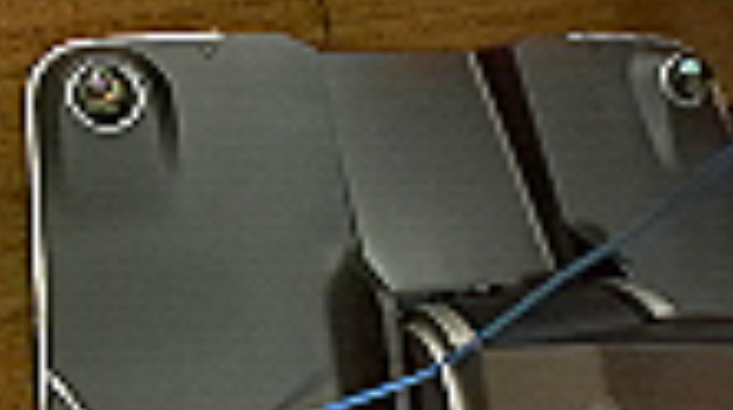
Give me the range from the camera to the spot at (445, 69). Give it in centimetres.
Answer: approx. 59.1 cm
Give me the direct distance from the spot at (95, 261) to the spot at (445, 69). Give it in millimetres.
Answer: approx. 366 mm
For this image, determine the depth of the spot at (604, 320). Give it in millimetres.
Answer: approx. 395 mm
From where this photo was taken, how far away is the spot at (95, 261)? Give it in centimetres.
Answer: approx. 39.4 cm
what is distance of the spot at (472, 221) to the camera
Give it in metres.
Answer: approx. 0.532 m
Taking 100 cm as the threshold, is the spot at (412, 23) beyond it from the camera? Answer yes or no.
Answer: no
